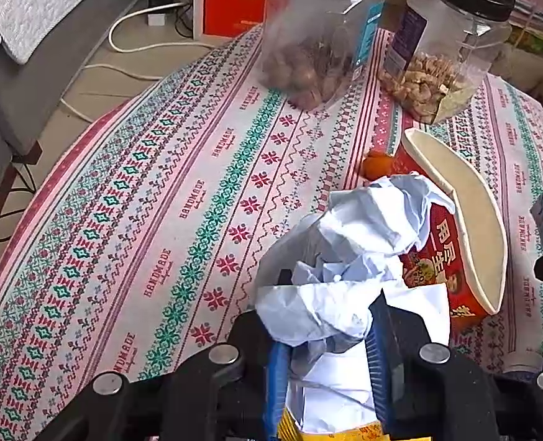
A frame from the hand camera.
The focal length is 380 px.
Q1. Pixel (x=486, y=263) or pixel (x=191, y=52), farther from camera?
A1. pixel (x=191, y=52)

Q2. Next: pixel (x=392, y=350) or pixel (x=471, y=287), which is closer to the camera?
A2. pixel (x=392, y=350)

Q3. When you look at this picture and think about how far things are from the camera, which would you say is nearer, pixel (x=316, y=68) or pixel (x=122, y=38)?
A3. pixel (x=316, y=68)

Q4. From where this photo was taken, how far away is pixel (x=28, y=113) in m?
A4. about 0.577 m

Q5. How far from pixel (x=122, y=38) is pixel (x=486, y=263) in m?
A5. about 0.959 m

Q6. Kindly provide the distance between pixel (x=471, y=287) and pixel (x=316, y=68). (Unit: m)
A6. about 0.254 m

